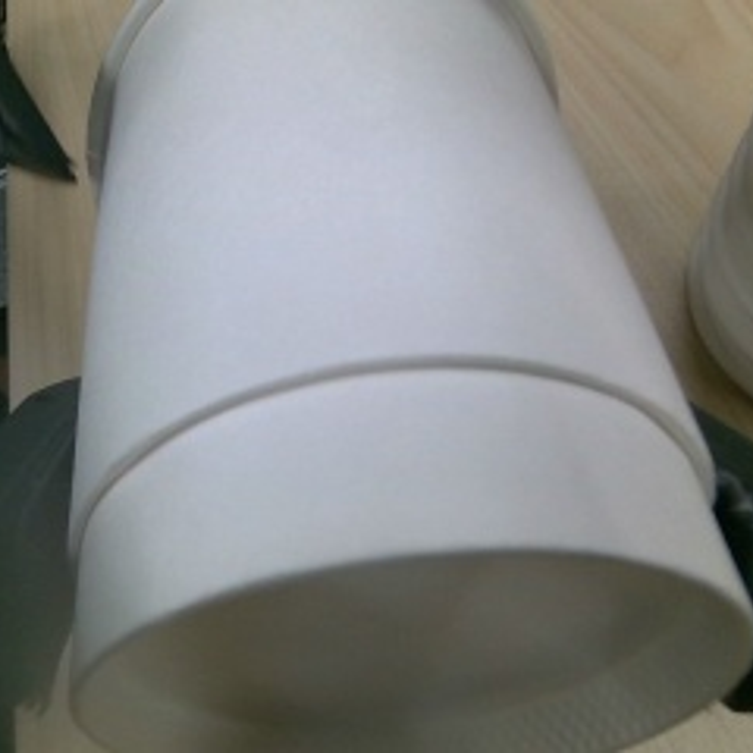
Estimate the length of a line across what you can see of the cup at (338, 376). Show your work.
True size ≈ 5.8 cm
Edge pixels: (83, 376), (672, 376)
Apparent size = 672 - 83 = 589 px
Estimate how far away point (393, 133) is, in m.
0.069
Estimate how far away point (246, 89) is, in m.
0.074
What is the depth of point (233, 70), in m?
0.075
